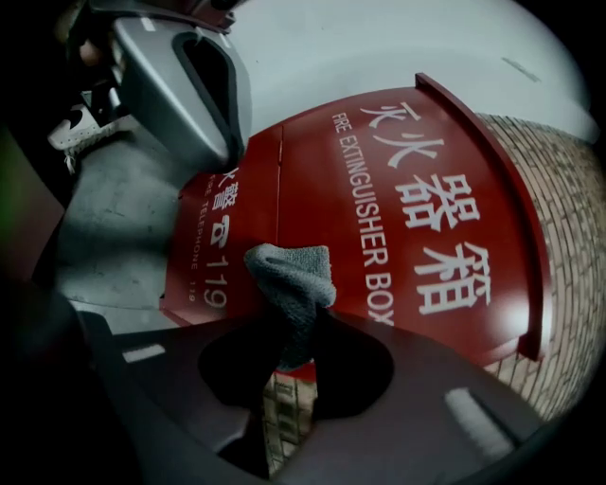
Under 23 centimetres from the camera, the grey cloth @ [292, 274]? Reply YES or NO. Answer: YES
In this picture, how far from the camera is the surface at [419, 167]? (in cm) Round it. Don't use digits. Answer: nine centimetres
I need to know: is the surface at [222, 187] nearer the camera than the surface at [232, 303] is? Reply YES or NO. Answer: NO
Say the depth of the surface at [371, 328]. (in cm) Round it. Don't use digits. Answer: six centimetres
